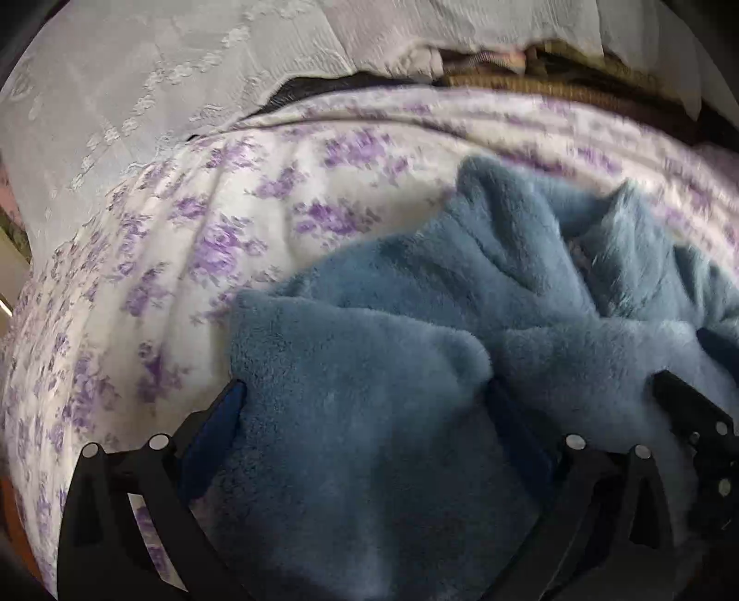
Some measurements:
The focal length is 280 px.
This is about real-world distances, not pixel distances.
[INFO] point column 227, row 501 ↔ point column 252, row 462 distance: 2.2 centimetres
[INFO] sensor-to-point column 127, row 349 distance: 13.8 centimetres
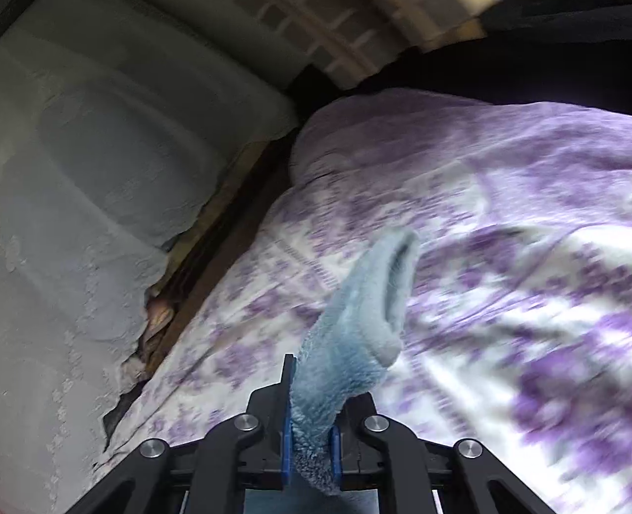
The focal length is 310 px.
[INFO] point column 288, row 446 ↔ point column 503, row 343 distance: 10.4 centimetres
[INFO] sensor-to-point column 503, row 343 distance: 11.5 centimetres
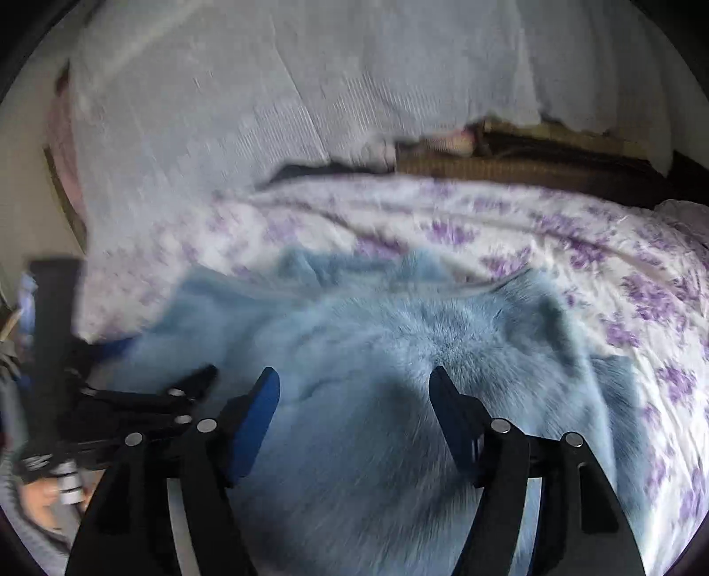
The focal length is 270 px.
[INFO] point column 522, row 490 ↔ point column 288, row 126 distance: 65.8 centimetres
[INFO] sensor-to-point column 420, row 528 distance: 8.5 centimetres
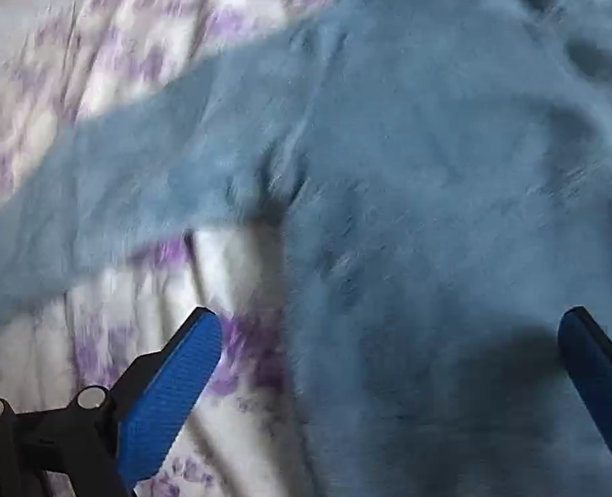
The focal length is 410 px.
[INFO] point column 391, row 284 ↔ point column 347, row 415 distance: 4.6 centimetres
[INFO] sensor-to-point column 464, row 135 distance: 16.3 centimetres
